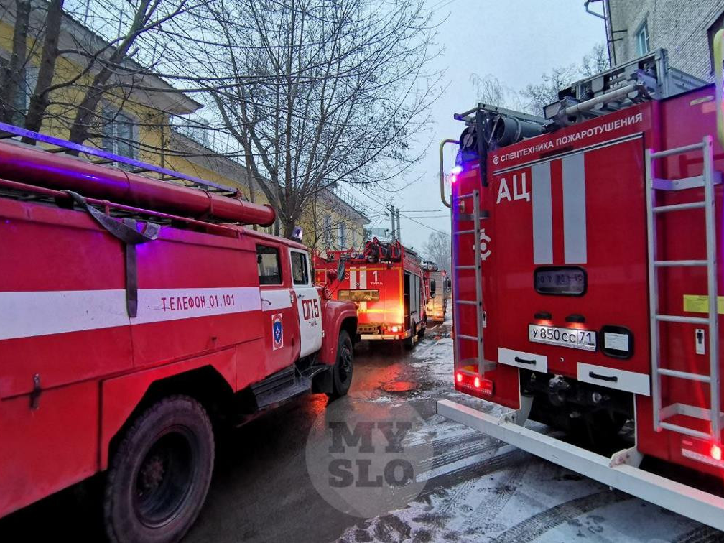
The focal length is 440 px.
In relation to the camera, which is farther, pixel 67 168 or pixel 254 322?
pixel 254 322

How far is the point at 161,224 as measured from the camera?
11.6ft

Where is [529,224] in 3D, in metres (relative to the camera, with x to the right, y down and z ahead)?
(1.42, -0.40, 3.74)

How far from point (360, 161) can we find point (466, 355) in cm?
703

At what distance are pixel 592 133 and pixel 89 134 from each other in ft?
16.3

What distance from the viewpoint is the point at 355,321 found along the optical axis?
759 cm

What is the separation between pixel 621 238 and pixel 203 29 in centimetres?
490

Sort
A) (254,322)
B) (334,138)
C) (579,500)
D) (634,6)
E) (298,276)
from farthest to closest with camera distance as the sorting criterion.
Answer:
(634,6) → (334,138) → (298,276) → (254,322) → (579,500)

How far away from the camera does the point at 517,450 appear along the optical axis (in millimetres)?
4539

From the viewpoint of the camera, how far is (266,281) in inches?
185

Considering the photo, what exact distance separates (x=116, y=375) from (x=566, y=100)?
382cm

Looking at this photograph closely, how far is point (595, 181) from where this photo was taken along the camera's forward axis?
326 cm

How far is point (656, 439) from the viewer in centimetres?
296

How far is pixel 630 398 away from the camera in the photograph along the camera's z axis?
321 cm

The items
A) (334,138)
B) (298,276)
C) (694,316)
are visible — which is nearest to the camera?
(694,316)

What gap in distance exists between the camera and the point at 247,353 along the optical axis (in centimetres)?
398

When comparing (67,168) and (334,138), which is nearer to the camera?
(67,168)

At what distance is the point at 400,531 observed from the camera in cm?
320

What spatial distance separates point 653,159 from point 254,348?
136 inches

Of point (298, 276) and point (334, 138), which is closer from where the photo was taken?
point (298, 276)

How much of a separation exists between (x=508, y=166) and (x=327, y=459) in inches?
132

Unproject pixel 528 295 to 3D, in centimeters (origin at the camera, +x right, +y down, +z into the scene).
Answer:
(141, 21, 376)

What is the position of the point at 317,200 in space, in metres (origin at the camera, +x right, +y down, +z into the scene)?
(-1.55, -2.49, 15.46)
